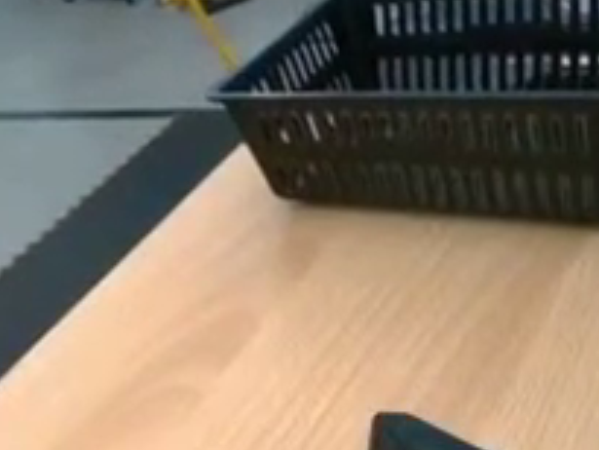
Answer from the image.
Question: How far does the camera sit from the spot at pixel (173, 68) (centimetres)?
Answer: Its depth is about 341 centimetres.

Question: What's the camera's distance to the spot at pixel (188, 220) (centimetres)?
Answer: It's roughly 40 centimetres from the lens.

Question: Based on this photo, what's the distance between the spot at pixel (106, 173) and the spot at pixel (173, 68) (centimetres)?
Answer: Close to 75 centimetres.

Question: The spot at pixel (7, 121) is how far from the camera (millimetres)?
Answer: About 3392 millimetres.

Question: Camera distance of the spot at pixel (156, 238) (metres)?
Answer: Close to 0.39 metres.

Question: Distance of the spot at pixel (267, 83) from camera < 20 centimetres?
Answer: No

